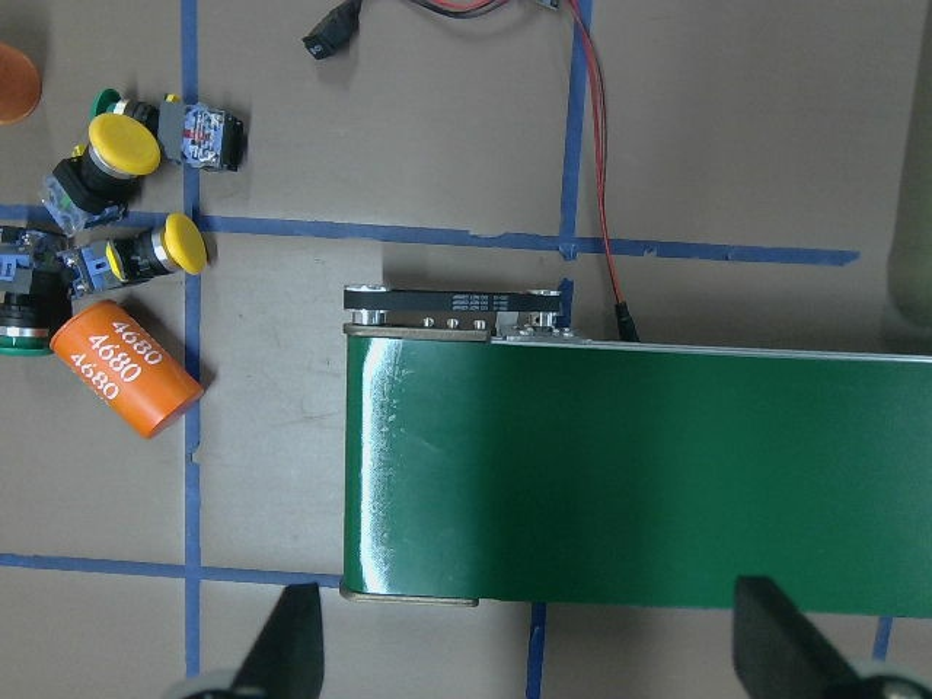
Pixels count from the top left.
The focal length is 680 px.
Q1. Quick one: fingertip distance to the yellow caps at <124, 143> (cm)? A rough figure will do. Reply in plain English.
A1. Distance is 34 cm.

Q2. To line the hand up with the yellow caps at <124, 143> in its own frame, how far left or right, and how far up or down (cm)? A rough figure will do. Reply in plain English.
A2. Go 21 cm to the left and 15 cm up.

